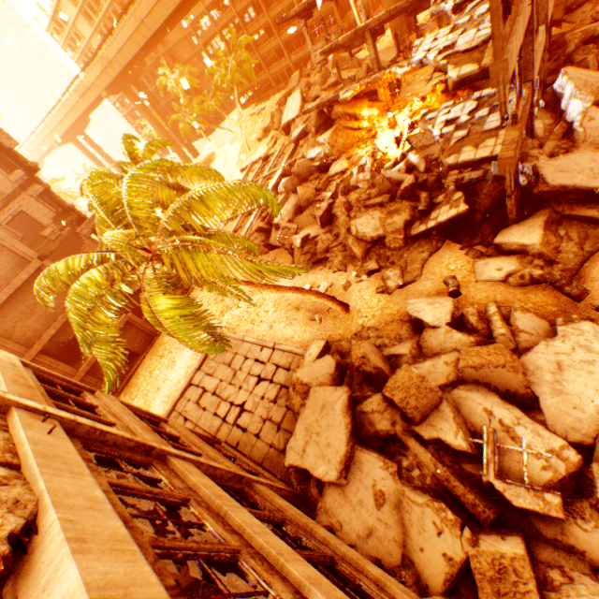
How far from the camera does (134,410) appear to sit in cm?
1055

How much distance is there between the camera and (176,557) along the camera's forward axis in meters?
3.34

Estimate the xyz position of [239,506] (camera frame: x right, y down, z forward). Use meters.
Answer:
(-1.11, 3.80, 5.50)

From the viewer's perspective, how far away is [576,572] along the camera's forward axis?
5.90 m

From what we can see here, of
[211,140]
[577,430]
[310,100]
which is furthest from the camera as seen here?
[211,140]

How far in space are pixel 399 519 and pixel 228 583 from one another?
5.49 meters

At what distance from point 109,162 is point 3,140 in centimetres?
6661

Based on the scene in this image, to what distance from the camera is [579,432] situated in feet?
24.5

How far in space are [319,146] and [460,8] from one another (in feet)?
43.4

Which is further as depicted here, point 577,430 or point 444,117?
point 444,117

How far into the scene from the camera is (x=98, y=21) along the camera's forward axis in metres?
56.0

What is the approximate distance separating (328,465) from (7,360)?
8.93 metres

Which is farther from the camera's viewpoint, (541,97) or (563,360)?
(541,97)

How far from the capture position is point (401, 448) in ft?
28.9

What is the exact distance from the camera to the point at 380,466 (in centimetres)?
866

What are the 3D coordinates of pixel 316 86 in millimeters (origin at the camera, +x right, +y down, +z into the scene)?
(1830, -22506, 31656)

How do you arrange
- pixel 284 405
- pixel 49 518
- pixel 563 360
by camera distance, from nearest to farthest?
pixel 49 518 → pixel 563 360 → pixel 284 405

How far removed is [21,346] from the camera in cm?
1827

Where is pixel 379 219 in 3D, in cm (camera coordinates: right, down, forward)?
(428, -428, 1603)

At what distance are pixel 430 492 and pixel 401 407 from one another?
2164mm

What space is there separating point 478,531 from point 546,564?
121 centimetres

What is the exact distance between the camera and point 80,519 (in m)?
2.71

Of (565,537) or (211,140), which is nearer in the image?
(565,537)
